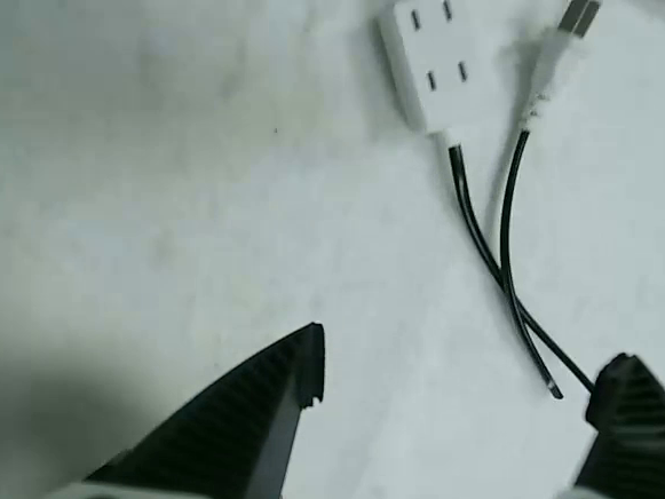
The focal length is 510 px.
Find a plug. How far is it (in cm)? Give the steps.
Location: (425, 33)
Edge pixels: (393, 73), (470, 52)
Size in pixels = √((470 - 393)² + (73 - 52)²) = 80 px
Actual size ≈ 3.1 cm
Depth = focal length · actual size / size in pixels = 510 · 3.1 / 80 = 19.8 cm
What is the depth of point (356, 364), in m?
0.24
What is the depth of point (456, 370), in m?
0.25
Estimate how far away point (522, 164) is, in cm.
23.2
